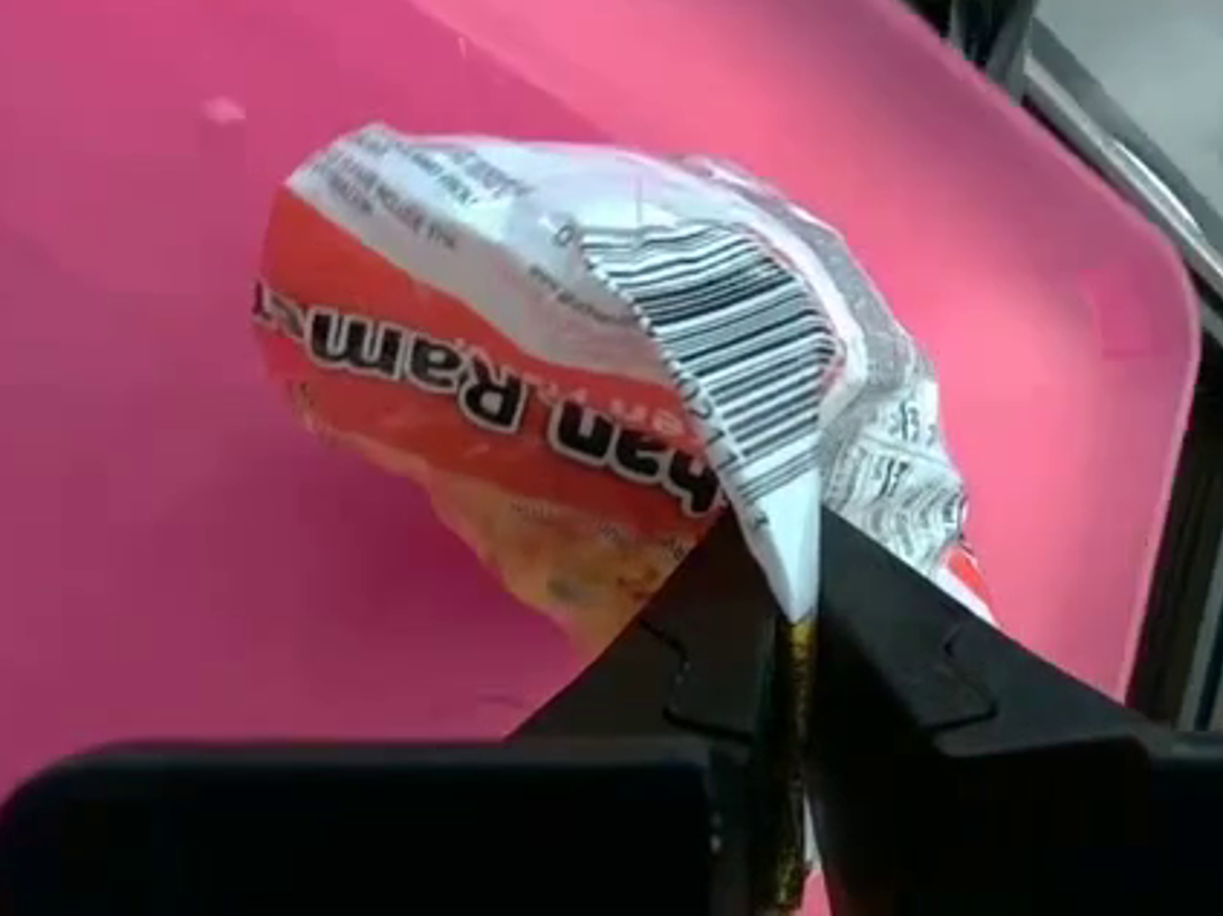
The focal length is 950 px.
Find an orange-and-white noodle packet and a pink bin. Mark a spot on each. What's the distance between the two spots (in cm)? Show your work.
Orange-and-white noodle packet: pixel (571, 325), depth: about 9.1 cm
Pink bin: pixel (93, 564), depth: about 14.5 cm
Offset in the image plane: about 8.8 cm
Depth offset = 14.5 - 9.1 = 5.4 cm
Total distance = sqrt(offset in the image plane^2 + depth offset^2) = sqrt(8.8^2 + 5.4^2) = 10.3 cm
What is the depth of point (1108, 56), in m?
1.759
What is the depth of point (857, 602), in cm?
7.8
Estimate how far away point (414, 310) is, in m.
0.098
